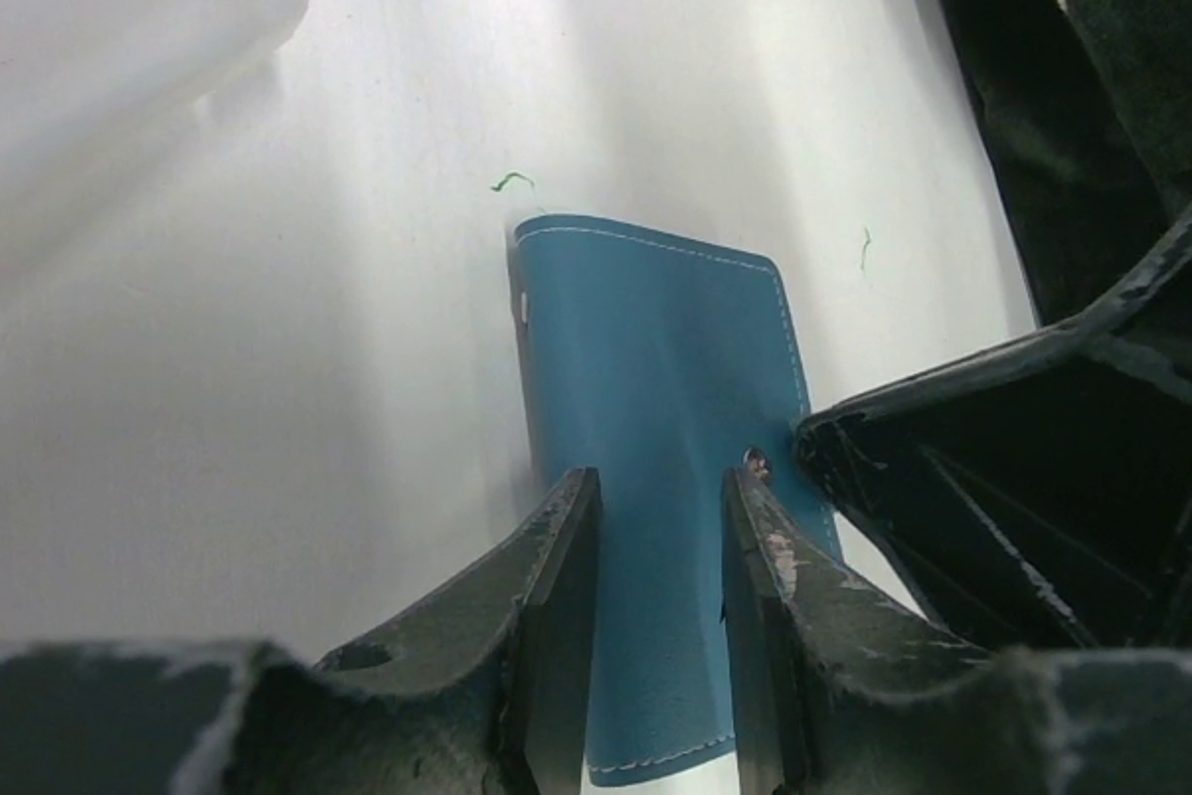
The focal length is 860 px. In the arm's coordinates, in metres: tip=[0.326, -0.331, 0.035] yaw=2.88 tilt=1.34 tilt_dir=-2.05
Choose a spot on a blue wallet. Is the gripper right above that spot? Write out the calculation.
Blue wallet: at (667, 372)
Where the gripper would land: (660, 486)
Gap right in the image ≈ 0.012 m
Gap up in the image ≈ 0.028 m
Image right, in the arm's axes = (cos(yaw), sin(yaw)) = (cos(2.88), sin(2.88)) = (-0.966, 0.259)
Image up, in the arm's axes = (-sin(yaw), cos(yaw)) = (-0.259, -0.966)
Move = gap right * image right + gap up * image up = 0.012 * (-0.966, 0.259) + 0.028 * (-0.259, -0.966) = (-0.019, -0.024) m
Target = tip + move = (0.326, -0.331) + (-0.019, -0.024) = (0.307, -0.355) m
Length of the move = sqrt((-0.019)^2 + (-0.024)^2) = 0.031 m
Lined up (within 0.02 m)? 0.031 >= 0.02, so no
